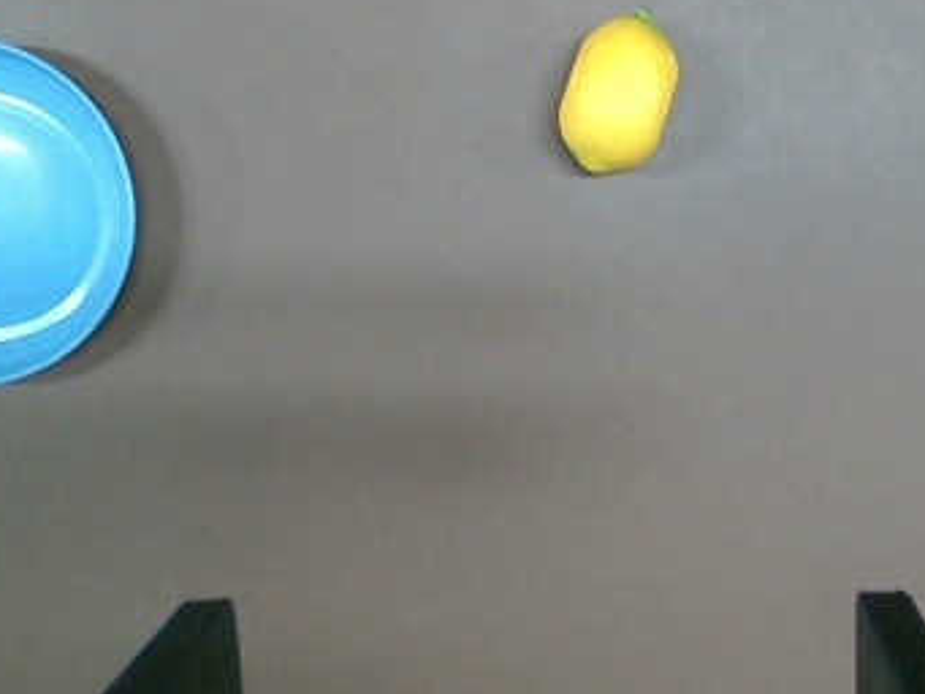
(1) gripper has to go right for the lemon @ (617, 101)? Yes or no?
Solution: Yes
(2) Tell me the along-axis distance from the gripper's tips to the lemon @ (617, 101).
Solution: 390 millimeters along the approach axis.
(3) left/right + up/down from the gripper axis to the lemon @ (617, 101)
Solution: Move the gripper 13 millimeters right and 80 millimeters up.
